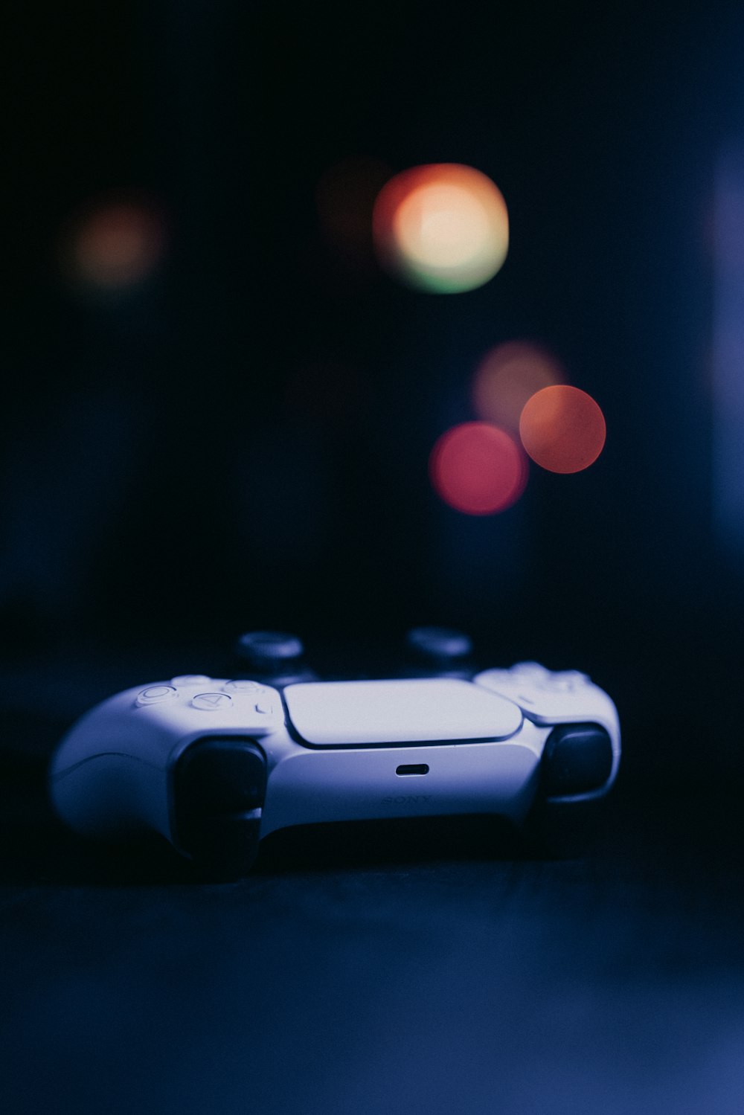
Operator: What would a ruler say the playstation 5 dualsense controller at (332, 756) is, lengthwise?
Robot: 15.6 cm, roughly.
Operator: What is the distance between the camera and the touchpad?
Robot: Close to 30.6 cm.
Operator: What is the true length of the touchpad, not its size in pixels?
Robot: About 6.5 cm.
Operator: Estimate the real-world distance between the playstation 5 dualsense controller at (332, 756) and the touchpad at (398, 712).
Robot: ~2.5 cm
